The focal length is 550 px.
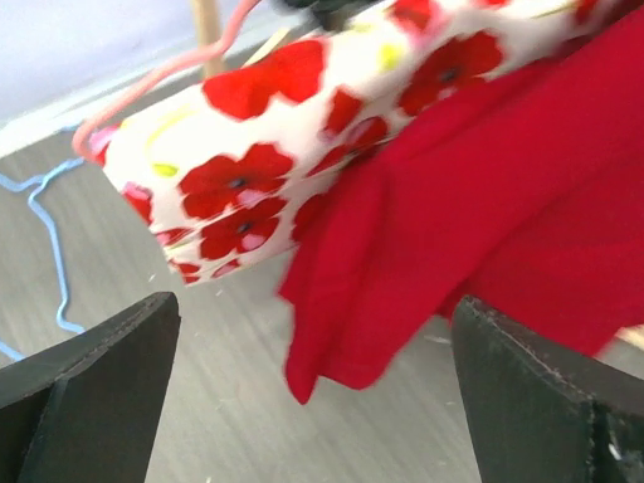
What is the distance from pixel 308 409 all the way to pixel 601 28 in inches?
14.79

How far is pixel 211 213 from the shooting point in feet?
0.897

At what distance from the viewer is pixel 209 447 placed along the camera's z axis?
47.8cm

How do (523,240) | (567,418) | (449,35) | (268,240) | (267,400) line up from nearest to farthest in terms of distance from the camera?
(567,418) → (449,35) → (523,240) → (268,240) → (267,400)

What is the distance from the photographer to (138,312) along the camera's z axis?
0.124 meters

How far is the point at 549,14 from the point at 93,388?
264 mm

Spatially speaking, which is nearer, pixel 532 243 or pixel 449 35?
pixel 449 35

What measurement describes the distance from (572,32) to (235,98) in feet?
0.598

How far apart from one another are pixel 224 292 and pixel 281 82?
0.334m

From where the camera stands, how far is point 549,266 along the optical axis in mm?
309

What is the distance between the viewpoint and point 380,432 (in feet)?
1.618

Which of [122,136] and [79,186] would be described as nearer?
[122,136]

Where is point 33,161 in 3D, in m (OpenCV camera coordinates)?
(-0.318, -0.088, 0.596)

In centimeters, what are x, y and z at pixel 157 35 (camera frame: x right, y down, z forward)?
(-21.4, -26.9, 70.7)

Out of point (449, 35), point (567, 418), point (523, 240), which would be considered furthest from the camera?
point (523, 240)

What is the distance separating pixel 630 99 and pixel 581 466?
23.9cm

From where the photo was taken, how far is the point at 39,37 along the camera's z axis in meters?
0.614

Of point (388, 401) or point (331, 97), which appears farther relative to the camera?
point (388, 401)

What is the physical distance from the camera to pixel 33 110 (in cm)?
66.9

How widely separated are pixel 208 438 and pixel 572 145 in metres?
0.381

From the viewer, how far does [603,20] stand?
287mm

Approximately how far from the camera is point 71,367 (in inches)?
3.58

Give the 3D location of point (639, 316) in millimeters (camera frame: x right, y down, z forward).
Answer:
(181, 43, 309)
